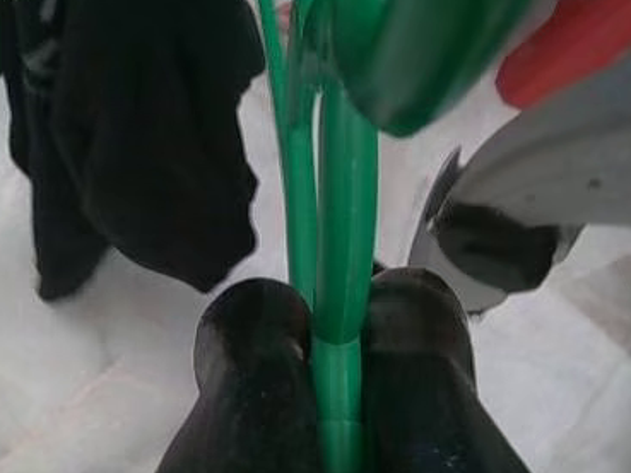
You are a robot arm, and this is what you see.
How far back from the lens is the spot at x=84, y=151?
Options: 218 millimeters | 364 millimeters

364 millimeters

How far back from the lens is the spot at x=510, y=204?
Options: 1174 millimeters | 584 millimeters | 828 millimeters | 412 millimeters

412 millimeters

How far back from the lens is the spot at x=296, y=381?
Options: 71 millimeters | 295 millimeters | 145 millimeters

71 millimeters

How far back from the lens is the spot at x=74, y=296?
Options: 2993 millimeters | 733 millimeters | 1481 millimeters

733 millimeters

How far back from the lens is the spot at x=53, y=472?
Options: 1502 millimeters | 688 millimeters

688 millimeters

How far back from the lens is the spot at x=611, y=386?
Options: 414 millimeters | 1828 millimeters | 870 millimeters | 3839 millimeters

870 millimeters

